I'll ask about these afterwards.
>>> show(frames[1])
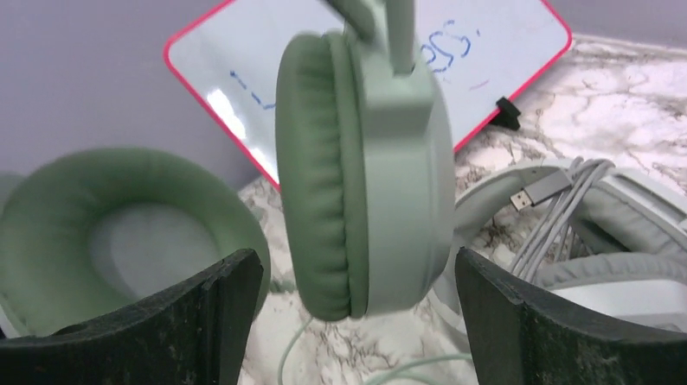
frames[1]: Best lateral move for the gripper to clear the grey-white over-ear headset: left.
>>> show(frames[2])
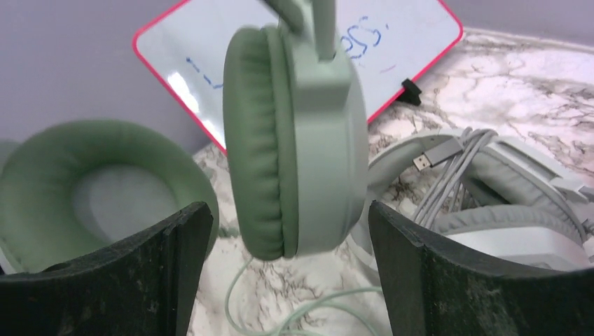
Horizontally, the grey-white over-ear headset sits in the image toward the right.
